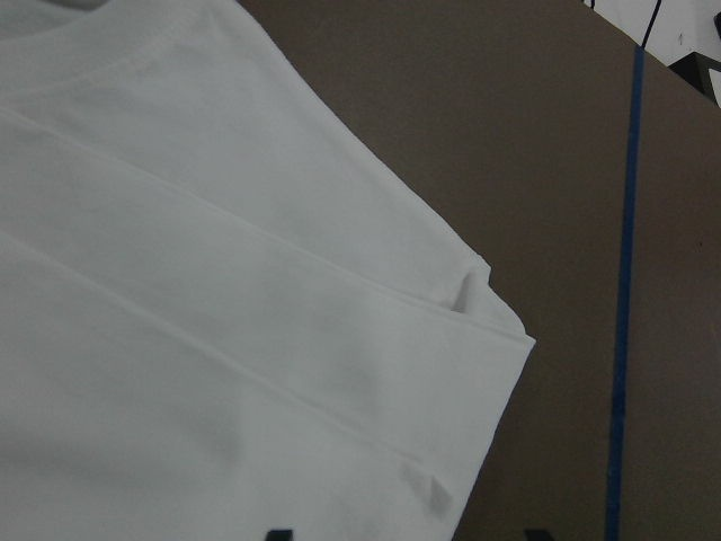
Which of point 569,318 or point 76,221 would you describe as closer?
point 76,221

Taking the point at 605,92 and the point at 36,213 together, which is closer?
the point at 36,213

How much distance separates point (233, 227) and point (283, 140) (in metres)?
0.048

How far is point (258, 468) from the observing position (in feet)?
0.644

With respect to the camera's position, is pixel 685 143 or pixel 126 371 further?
pixel 685 143

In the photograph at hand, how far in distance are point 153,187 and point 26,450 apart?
10.0 centimetres

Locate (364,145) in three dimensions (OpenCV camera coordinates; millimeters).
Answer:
(1, -59, 252)

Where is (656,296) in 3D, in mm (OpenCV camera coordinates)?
(188, 18, 332)

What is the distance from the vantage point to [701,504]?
307 millimetres

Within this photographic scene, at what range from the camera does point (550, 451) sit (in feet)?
0.866

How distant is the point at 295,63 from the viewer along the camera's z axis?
24.6 cm

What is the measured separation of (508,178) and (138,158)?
194 mm

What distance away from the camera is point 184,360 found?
19.2 centimetres

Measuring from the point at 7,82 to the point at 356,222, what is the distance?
0.144m

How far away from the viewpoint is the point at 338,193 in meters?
0.240

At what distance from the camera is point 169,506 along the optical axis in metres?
0.180

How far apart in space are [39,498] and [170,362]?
5.6 centimetres

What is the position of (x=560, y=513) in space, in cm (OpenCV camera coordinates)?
(9.9, 12.1, 25.8)

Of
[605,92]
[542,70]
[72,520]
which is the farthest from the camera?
[605,92]

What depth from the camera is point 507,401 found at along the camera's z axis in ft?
0.849

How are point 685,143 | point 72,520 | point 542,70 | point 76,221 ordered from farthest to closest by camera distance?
point 685,143
point 542,70
point 76,221
point 72,520

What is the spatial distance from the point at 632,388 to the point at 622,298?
5.4cm

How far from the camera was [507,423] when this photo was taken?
0.256m
